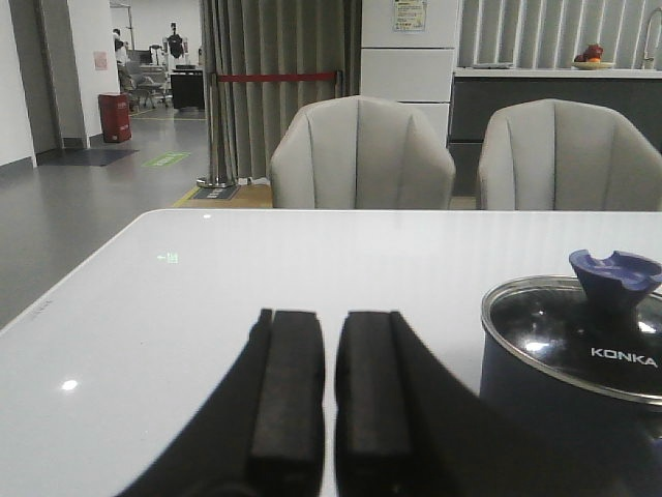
what's the real distance the pot at x=564, y=389 to the point at x=117, y=436
Roughly is fine. Spell it out. Thirty-one centimetres.
Checking: how far is the pot at x=564, y=389 from my camera right now? Roughly is fine. Spell it out. Thirty centimetres.
For the point at x=363, y=130 and the point at x=117, y=436, which is farther from the camera? The point at x=363, y=130.
please estimate depth for the point at x=194, y=326
Roughly is fine. Spell it out. Fifty-four centimetres.
Tell me the distance from the viewpoint to the point at x=455, y=265. Roughly is fine. Spell it out. Seventy centimetres.
